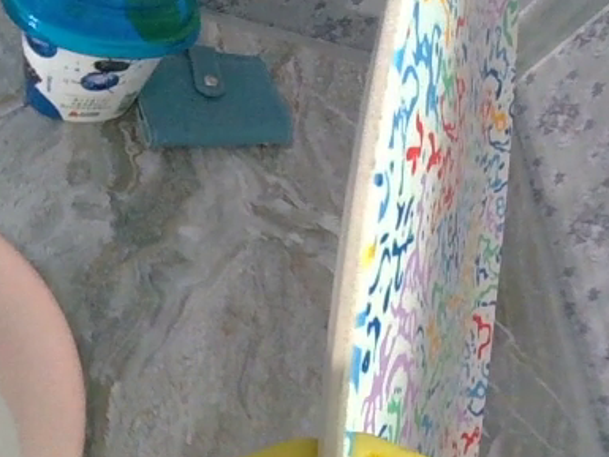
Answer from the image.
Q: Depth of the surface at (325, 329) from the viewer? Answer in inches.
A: About 16.2 inches.
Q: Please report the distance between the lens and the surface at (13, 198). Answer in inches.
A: About 14.0 inches.
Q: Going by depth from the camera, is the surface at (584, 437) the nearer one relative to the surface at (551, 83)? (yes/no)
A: Yes.
